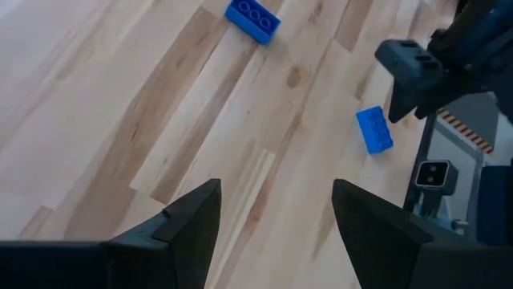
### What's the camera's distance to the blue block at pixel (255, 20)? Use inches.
roughly 13 inches

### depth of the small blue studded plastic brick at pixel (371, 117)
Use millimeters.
roughly 374 millimeters

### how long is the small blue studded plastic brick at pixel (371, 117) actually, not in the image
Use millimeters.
roughly 62 millimeters

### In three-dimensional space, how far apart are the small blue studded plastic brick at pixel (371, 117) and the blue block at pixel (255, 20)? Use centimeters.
roughly 21 centimeters

